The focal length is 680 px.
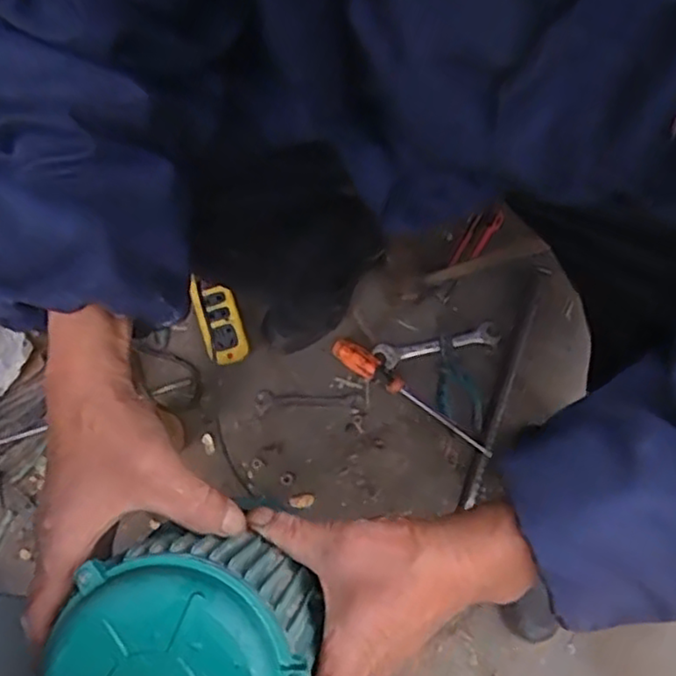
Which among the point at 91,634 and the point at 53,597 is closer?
the point at 91,634

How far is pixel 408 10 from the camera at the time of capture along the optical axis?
309 millimetres

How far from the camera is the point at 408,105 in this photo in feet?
1.279

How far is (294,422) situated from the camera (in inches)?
37.26

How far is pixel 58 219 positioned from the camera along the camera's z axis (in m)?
0.367

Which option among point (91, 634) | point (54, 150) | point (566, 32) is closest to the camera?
point (566, 32)

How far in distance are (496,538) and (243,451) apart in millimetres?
603

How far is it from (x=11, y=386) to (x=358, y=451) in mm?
490

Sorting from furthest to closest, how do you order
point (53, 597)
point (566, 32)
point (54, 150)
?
point (54, 150)
point (53, 597)
point (566, 32)

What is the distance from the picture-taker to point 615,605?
0.362m

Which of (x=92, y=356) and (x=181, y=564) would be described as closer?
(x=181, y=564)

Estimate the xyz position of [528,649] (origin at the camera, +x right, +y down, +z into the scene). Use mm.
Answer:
(244, 398, 866)

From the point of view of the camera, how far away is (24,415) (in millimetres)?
935

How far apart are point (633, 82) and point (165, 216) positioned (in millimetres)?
259

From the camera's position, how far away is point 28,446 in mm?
944

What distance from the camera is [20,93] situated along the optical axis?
15.18 inches

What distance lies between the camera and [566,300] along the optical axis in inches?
38.55

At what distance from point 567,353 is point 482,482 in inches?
9.38

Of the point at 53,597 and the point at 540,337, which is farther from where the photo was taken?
the point at 540,337

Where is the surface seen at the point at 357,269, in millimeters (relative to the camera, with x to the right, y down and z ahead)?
(27, -93, 915)

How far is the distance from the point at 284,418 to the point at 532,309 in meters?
0.384

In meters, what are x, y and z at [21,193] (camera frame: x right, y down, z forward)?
(-0.176, -0.080, 0.376)

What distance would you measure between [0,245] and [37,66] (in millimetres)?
101
